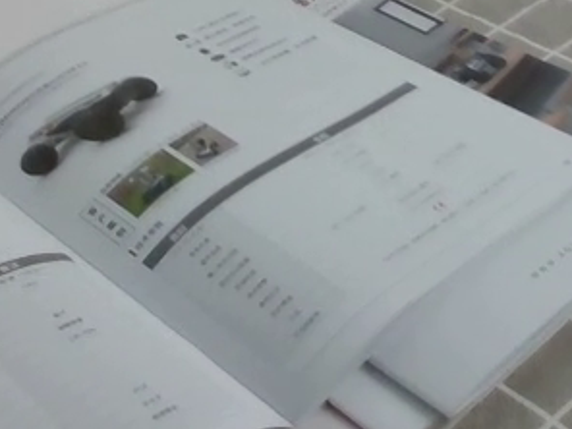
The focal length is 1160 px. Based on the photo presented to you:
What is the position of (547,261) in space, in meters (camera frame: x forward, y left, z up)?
(0.519, -0.116, -0.021)

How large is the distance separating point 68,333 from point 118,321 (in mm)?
23

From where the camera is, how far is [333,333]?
19.52 inches

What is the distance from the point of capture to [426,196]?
0.555 metres

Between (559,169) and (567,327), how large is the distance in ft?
0.304

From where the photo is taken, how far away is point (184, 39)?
0.681 m

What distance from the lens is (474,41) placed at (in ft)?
2.164

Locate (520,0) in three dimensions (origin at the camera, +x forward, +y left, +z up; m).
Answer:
(0.693, -0.140, 0.127)

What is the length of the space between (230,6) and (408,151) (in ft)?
0.603

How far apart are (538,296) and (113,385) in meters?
0.185

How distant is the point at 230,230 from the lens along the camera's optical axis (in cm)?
55.0

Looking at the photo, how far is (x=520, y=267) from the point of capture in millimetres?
517

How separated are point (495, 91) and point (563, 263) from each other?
13.5cm

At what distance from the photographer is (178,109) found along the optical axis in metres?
0.628

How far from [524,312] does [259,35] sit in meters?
0.262

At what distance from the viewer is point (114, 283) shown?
1.804ft

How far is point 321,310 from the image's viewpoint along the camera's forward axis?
0.506 metres

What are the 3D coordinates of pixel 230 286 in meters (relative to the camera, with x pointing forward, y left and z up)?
(0.528, 0.025, -0.033)
